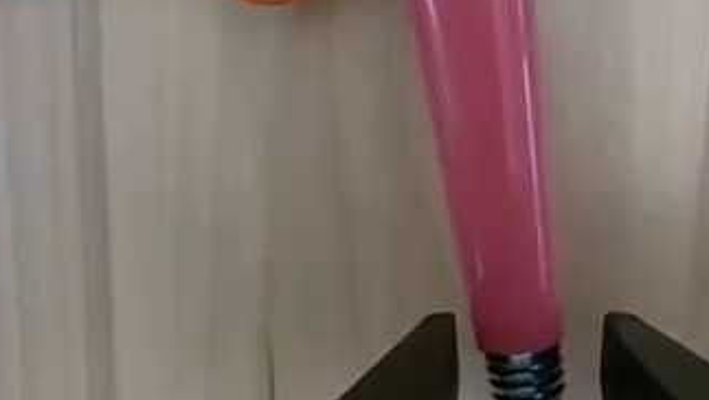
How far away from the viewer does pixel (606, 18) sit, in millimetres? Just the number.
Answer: 105
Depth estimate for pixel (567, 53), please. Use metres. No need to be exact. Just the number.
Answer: 0.11
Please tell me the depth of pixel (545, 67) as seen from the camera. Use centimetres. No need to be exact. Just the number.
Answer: 11
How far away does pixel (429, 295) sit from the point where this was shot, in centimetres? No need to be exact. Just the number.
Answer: 11
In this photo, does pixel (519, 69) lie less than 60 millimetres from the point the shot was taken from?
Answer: no
